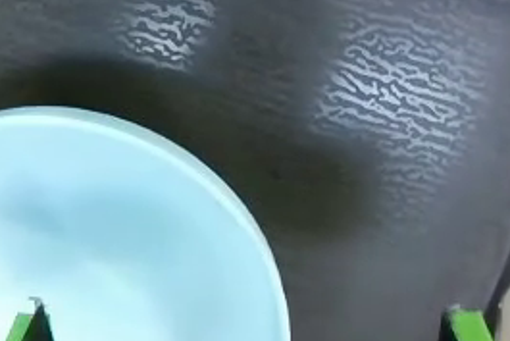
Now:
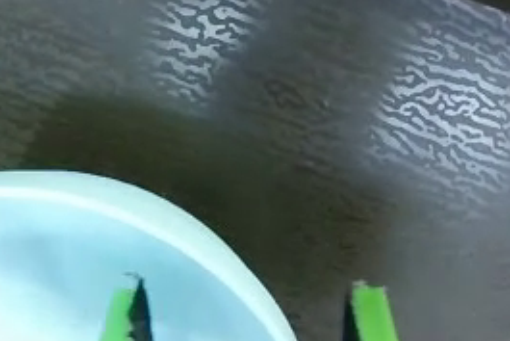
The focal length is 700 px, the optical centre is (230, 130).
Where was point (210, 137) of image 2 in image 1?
[182, 86]
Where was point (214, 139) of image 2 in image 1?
[185, 87]
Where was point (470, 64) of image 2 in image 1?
[403, 10]
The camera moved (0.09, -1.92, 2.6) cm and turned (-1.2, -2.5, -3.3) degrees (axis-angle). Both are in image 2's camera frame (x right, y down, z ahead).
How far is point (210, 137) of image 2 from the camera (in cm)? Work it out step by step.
Same point in image 1: (182, 86)
Lens distortion: small
With the camera's turn undone = (182, 86) rotated by (1.2, 2.5, 3.3) degrees = (216, 70)
Parallax in y = 70 − 137 = -67 px
Pixels from centre = 70 − 130 = -60 px
Depth = (focal length × move down − pixels from centre × move ahead) ÷ parallax = (700 × (-1.92) − (-60) × 2.6) ÷ (-67) = (-1344 − (-156)) ÷ (-67) = -1188 ÷ (-67) = 17.7 cm
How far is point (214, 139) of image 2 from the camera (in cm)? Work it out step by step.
Same point in image 1: (185, 87)
Lens distortion: small
With the camera's turn undone = (185, 87) rotated by (1.2, 2.5, 3.3) degrees = (219, 71)
Parallax in y = 71 − 139 = -68 px
Pixels from centre = 71 − 130 = -59 px
Depth = (focal length × move down − pixels from centre × move ahead) ÷ parallax = (700 × (-1.92) − (-59) × 2.6) ÷ (-68) = (-1344 − (-153.4)) ÷ (-68) = -1190.6 ÷ (-68) = 17.5 cm
